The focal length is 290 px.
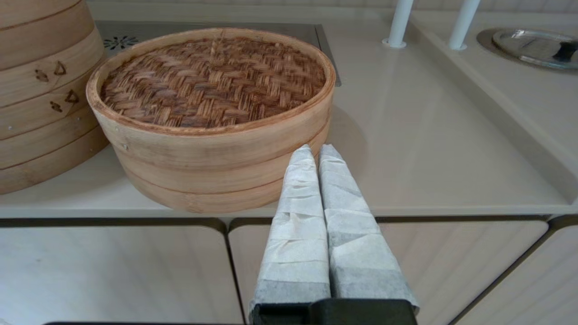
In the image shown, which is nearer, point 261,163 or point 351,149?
point 261,163

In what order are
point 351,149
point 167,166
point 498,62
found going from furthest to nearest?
point 498,62, point 351,149, point 167,166

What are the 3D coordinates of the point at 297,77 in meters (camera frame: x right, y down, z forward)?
(0.008, -0.099, 0.333)

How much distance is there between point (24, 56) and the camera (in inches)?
11.20

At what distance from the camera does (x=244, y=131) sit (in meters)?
0.249

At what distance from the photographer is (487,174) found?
14.93 inches

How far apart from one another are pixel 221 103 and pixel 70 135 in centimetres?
20.6

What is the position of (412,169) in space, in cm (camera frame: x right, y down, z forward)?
(16.1, 0.6, 38.3)

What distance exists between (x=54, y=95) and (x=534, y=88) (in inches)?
31.59

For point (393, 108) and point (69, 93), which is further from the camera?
point (393, 108)

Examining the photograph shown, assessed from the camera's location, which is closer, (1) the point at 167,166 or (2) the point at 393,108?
(1) the point at 167,166

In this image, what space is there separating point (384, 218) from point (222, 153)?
21.1cm

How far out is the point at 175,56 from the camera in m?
0.365

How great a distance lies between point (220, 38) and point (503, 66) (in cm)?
62.9

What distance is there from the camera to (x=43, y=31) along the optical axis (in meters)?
0.295

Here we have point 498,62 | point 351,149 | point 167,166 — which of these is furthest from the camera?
point 498,62

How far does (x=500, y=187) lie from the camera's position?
0.364m

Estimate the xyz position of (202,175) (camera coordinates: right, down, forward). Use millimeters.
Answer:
(-82, 10, 273)

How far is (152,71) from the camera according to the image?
0.335 metres

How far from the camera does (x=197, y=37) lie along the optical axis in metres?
0.421

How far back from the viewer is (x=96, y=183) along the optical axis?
1.126 ft

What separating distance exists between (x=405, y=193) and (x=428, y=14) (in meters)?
0.750

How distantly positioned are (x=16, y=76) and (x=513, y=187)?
566 mm
